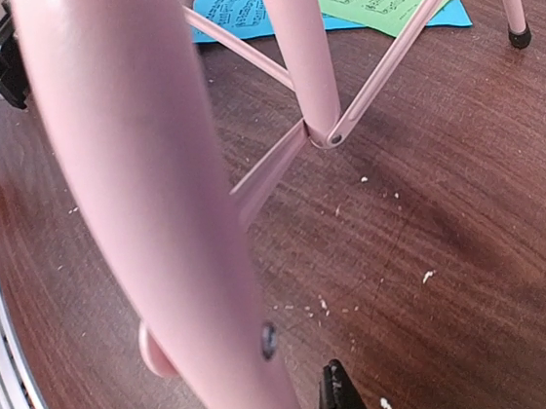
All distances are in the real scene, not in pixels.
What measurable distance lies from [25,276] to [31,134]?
204 millimetres

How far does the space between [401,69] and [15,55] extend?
0.901ft

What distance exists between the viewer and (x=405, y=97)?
0.205m

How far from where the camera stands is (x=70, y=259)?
22.9cm

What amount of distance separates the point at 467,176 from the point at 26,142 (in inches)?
18.34

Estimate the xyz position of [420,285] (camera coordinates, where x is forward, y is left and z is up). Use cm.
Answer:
(15.4, -7.5, -4.2)

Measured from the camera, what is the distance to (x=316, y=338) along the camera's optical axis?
0.158 metres

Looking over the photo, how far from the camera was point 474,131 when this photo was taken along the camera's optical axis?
179 millimetres

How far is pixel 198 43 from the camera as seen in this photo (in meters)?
0.301

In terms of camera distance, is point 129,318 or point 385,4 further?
point 385,4

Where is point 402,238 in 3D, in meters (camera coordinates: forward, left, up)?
(0.167, -0.069, -0.018)

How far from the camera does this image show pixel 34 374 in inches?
7.64

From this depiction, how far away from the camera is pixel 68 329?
0.665 ft

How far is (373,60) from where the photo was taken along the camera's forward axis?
22.7 cm

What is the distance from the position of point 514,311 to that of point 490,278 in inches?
0.87

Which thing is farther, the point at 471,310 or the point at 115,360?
the point at 115,360

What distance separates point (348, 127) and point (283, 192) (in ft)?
0.192

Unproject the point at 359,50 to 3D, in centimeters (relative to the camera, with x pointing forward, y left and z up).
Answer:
(23.6, -6.7, 12.2)

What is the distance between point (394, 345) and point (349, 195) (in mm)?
87

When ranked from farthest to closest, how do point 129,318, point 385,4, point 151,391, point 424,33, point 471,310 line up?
point 385,4, point 424,33, point 129,318, point 151,391, point 471,310

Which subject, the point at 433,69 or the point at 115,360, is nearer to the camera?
the point at 115,360

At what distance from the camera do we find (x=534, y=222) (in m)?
0.145

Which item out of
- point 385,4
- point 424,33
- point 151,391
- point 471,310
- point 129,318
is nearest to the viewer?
point 471,310
